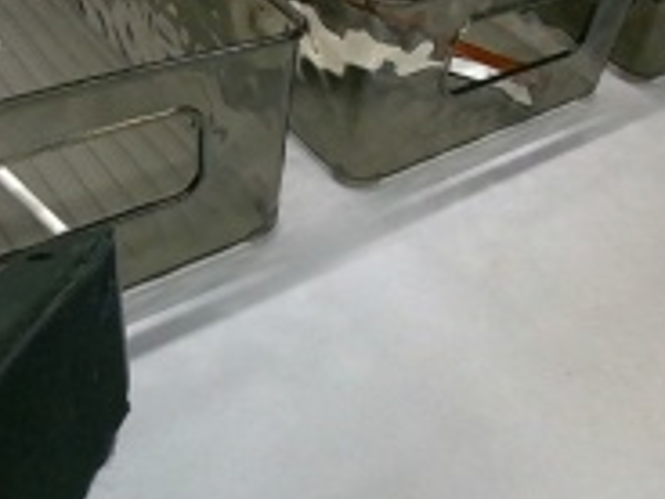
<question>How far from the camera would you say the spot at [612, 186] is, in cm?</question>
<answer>Roughly 31.1 cm</answer>
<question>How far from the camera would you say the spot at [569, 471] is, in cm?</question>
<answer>Roughly 21.3 cm</answer>
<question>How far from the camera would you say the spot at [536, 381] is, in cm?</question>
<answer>Roughly 23.4 cm</answer>
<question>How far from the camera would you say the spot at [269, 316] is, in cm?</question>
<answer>Roughly 24.1 cm</answer>
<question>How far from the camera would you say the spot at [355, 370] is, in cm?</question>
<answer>Roughly 22.9 cm</answer>
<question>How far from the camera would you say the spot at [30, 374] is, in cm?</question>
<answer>Roughly 7.3 cm</answer>
